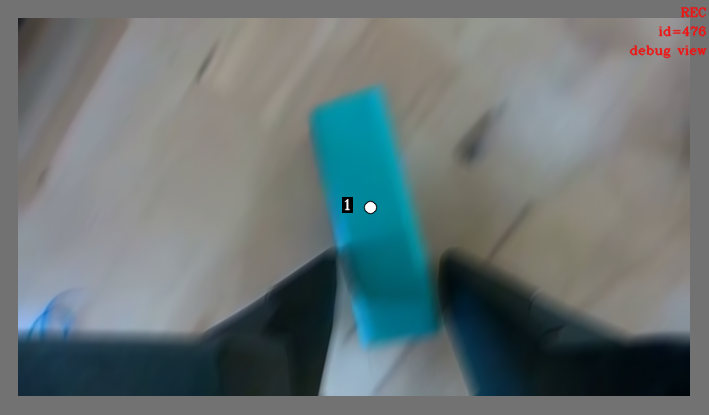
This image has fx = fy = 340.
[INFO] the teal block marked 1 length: 7 centimetres
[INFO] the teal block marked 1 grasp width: 2 centimetres
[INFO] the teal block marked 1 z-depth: 10 centimetres
